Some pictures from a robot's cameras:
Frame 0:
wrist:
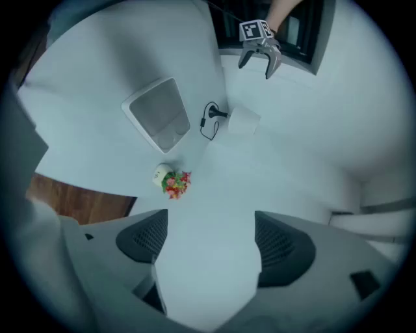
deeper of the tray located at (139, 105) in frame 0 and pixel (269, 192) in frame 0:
pixel (269, 192) in frame 0
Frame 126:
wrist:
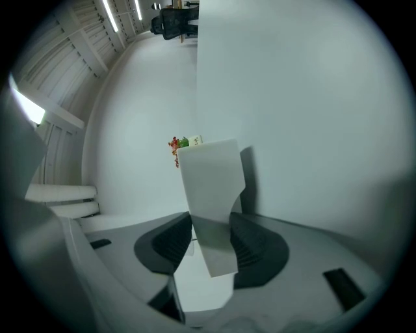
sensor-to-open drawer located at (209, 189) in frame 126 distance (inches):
4.0
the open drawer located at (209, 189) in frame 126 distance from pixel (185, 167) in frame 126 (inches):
1.4
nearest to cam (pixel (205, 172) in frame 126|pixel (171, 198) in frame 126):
pixel (205, 172) in frame 126
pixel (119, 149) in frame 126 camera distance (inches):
39.2
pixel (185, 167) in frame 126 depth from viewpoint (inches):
4.0
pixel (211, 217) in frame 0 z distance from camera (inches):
35.3
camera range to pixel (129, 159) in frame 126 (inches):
39.9
